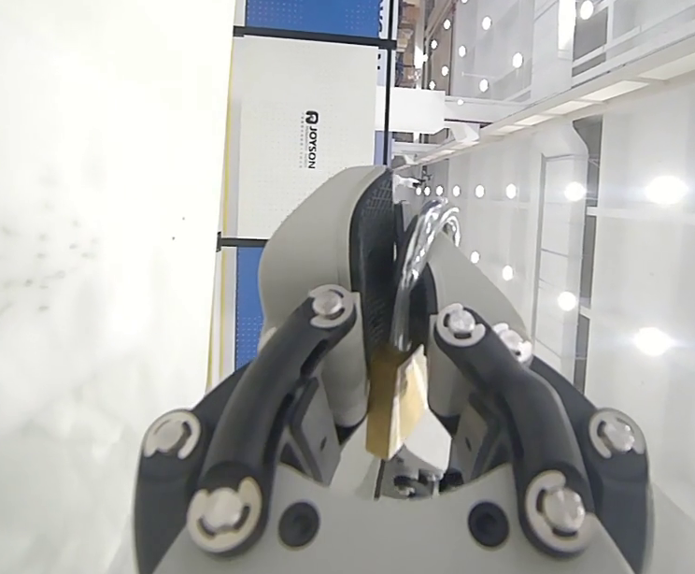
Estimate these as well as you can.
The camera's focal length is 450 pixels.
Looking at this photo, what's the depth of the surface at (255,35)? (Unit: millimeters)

The surface at (255,35) sits about 2907 millimeters away.

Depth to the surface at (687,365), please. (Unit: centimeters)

Close to 718.1 centimeters.

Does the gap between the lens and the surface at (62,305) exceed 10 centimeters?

yes

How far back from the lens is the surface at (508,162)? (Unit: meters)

About 10.390 meters.

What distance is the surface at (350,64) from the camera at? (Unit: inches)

Close to 115.1 inches.

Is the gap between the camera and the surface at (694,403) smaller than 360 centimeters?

no

